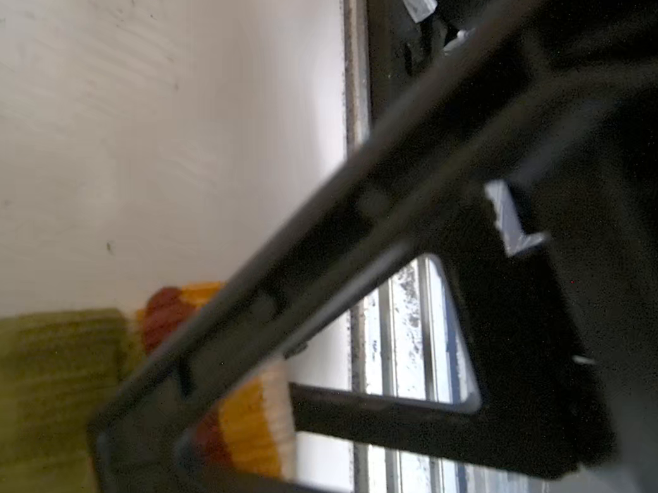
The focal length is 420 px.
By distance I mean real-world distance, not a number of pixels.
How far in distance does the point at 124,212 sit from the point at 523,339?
0.094m

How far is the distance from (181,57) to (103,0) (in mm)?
24

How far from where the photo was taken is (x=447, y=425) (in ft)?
0.316

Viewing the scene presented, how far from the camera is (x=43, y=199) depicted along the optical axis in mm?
85

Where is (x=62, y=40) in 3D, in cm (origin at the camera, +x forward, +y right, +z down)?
(9.7, -6.5, -4.7)

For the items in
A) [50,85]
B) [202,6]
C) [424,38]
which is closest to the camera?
[50,85]

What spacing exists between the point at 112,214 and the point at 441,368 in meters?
0.153

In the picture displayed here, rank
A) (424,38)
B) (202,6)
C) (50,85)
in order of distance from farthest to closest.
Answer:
1. (424,38)
2. (202,6)
3. (50,85)

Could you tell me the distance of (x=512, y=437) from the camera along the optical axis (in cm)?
9.5

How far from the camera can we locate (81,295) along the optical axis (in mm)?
86

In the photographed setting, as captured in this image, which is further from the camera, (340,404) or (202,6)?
(202,6)

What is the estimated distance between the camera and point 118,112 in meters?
0.104

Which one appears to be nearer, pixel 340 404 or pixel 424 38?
pixel 340 404

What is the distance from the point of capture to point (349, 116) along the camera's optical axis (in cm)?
18.7

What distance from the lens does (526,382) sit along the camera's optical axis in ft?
0.316

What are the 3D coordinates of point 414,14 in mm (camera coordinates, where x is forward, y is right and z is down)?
(222, 36, -99)

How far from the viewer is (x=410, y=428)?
0.319 feet

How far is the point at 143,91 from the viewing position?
4.38 inches

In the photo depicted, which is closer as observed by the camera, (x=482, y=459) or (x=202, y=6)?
(x=482, y=459)

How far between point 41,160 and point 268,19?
102 mm

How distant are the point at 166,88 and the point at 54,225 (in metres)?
0.051

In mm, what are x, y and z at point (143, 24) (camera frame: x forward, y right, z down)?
(116, -52, -58)
